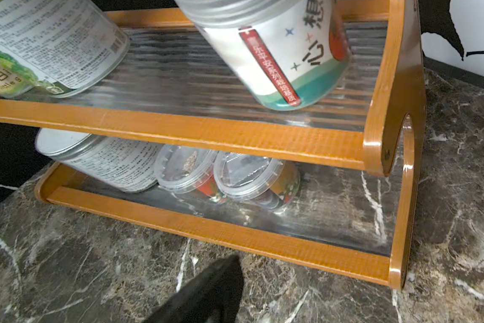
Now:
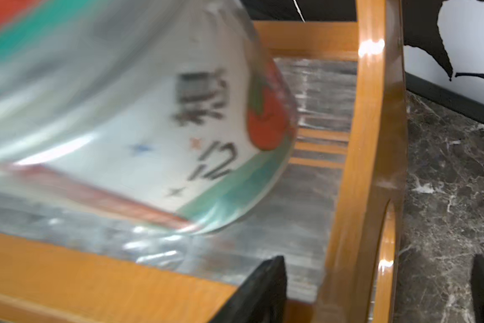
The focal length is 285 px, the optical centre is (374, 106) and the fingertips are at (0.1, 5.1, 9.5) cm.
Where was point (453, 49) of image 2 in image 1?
[463, 31]
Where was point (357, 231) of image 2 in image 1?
[388, 89]
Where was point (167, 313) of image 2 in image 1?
[286, 140]
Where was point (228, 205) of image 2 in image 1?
[314, 89]
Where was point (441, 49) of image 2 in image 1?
[454, 33]
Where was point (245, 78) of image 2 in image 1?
[330, 10]
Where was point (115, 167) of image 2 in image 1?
[277, 40]
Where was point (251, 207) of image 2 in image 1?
[323, 97]
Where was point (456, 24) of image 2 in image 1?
[463, 10]
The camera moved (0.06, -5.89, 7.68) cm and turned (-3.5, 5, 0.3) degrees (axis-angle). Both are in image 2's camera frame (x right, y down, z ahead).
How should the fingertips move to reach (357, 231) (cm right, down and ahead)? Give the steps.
Match in image 1: (388, 89)
Lens distortion: small
With the camera's turn undone = (388, 89) rotated by (3.5, -5, -0.3) degrees = (363, 71)
Shift in y = 71 - 231 = -160 px
Pixels from centre = 71 - 106 = -35 px
Depth = (focal length * move down - pixels from centre * move ahead) / shift = (285 * (-5.89) - (-35) * 7.68) / (-160) = (-1678.65 - (-268.8)) / (-160) = -1409.85 / (-160) = 8.8 cm
Right of the camera: about -0.5 cm
Down from the camera: about 3.6 cm
Offset = (right, down, depth) - fingertips = (-0.5, 3.6, 8.8) - (0.1, 5.1, 9.5) = (-0.6, -1.5, -0.7) cm
If I closed now, would that point be between the fingertips? maybe
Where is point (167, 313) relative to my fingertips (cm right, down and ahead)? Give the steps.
Match in image 1: (286, 140)
Lens distortion: small
With the camera's turn undone = (286, 140) rotated by (3.5, -5, -0.3) degrees = (259, 124)
Shift in y = 124 - 313 = -189 px
Pixels from centre = 124 - 106 = 18 px
Depth = (focal length * move down - pixels from centre * move ahead) / shift = (285 * (-5.89) - 18 * 7.68) / (-189) = (-1678.65 - 138.24) / (-189) = -1816.89 / (-189) = 9.6 cm
Right of the camera: about -7.0 cm
Down from the camera: about 6.5 cm
Offset = (right, down, depth) - fingertips = (-7.0, 6.5, 9.6) - (0.1, 5.1, 9.5) = (-7.1, 1.4, 0.1) cm
If I closed now, would that point be between the fingertips? no
